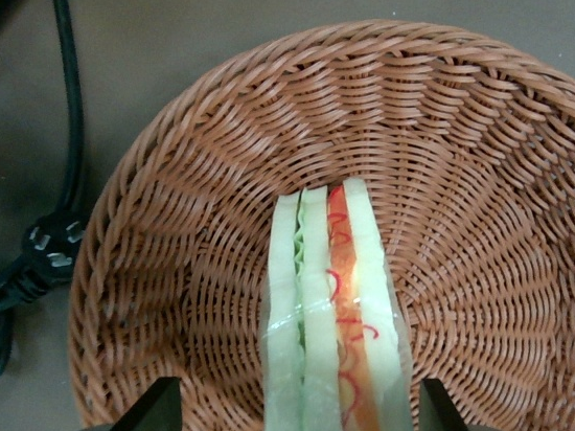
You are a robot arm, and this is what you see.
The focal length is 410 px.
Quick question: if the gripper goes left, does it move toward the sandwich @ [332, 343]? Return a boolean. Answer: False
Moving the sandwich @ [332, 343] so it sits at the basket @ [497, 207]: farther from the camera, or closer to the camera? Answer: Farther
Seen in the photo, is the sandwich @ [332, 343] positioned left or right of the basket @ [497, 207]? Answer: Left
